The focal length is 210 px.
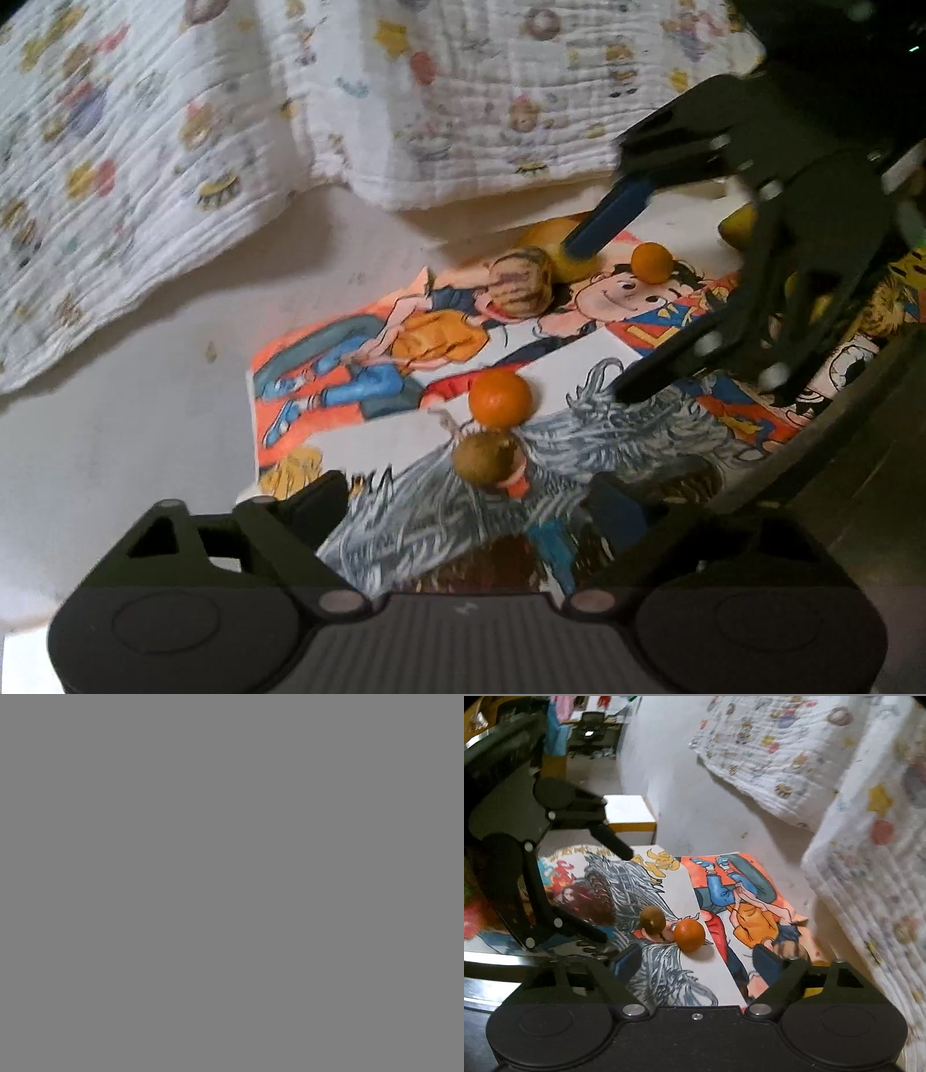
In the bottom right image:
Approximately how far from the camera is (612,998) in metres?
0.059

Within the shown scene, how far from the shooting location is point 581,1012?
0.157ft

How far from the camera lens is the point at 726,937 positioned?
0.834 feet

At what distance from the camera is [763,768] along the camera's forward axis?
325 mm

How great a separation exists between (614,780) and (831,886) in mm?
2936

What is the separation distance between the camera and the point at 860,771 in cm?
14.1

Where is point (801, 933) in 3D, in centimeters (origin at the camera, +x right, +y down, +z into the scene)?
(15.5, 5.7, 29.2)

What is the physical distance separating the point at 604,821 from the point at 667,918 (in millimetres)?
127

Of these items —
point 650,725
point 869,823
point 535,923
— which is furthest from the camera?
point 650,725

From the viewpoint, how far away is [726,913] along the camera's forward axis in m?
0.282

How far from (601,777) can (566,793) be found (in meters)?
2.933

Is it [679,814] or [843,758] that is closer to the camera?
[843,758]

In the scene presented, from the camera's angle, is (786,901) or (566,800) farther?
(786,901)

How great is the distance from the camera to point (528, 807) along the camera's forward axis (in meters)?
0.126

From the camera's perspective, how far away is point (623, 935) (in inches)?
8.18

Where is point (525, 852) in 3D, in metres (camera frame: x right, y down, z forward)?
(-0.128, -0.032, 0.120)

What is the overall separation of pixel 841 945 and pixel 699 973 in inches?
7.02

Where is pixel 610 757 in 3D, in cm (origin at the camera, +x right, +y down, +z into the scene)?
(-165.8, -260.7, 323.9)

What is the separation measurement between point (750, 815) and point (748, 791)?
0.051m

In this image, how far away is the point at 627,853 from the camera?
0.719 ft

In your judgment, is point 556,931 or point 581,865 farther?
point 581,865

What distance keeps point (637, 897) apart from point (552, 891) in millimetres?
105

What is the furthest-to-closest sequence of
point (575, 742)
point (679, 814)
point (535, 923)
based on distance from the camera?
point (575, 742)
point (679, 814)
point (535, 923)
